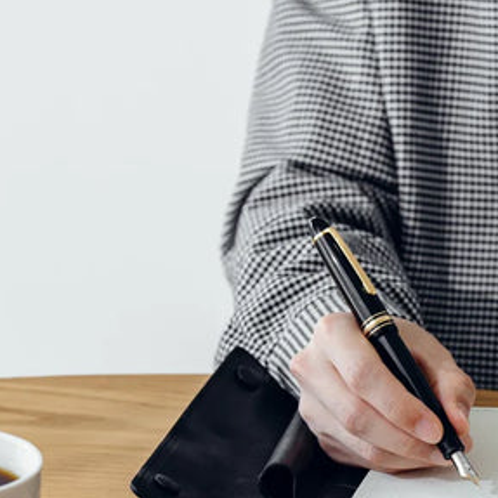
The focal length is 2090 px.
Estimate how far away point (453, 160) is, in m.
1.424
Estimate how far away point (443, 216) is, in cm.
143.9
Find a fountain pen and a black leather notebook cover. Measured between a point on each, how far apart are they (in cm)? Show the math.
Fountain pen: at (384, 334), depth ≈ 109.4 cm
Black leather notebook cover: at (307, 490), depth ≈ 106.6 cm
Gap in the image plane ≈ 9.0 cm
Depth gap = 109.4 − 106.6 = 2.8 cm
Straight-line distance = √(gap in the image plane² + depth gap²) = √(9.0² + 2.8²) = 9.4 cm
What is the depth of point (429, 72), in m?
1.413
